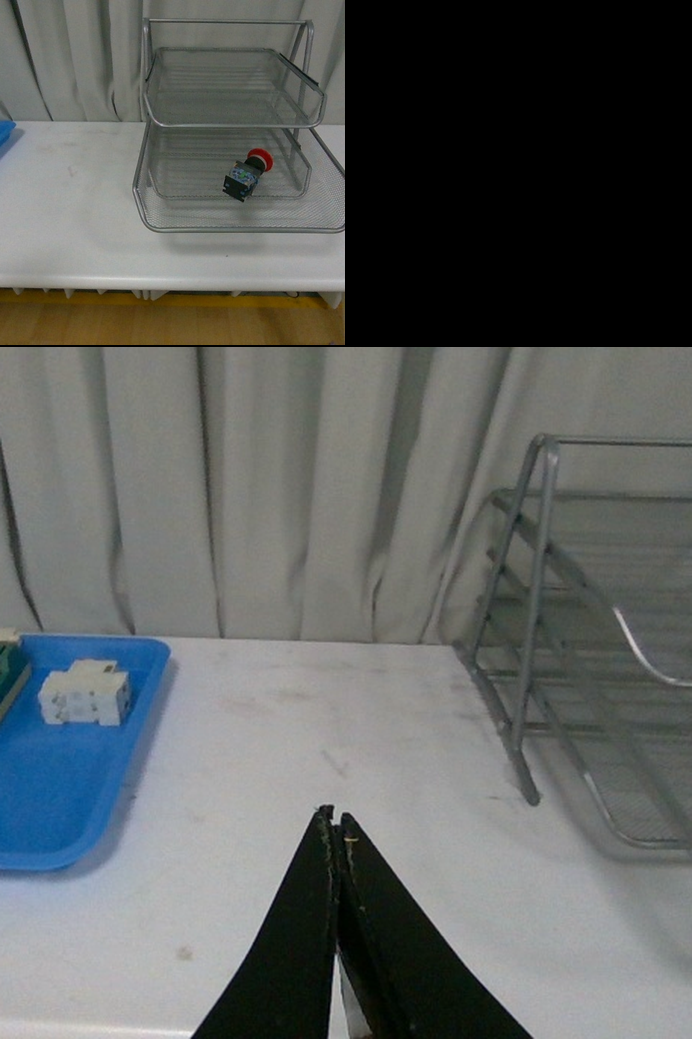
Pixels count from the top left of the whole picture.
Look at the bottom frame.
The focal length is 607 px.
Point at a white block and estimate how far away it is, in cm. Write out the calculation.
Position in the image: (85, 695)
Endpoints: (39, 693), (131, 693)
Apparent size = 131 - 39 = 92 px
True size: about 8.4 cm
Distance = focal length * true size / apparent size = 607 * 8.4 / 92 = 55.4 cm
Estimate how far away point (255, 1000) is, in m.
0.062
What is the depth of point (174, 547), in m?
0.648
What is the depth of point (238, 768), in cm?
52.6
